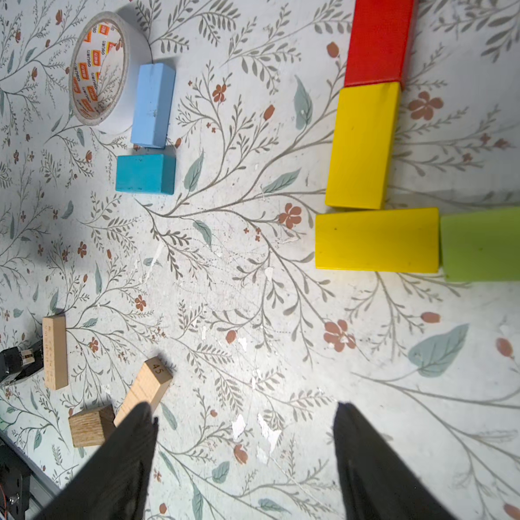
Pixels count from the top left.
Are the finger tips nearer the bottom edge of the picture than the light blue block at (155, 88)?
yes
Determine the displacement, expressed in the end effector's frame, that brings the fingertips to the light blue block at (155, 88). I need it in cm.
left: 7.7 cm; up: 9.0 cm; forward: 21.0 cm
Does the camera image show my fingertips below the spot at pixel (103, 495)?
no
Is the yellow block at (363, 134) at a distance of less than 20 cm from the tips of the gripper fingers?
yes
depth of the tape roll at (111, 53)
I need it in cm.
29.9 cm
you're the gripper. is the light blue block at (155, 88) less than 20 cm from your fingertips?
no
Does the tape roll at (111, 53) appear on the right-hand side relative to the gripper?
no
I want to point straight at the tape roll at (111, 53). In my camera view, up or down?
up
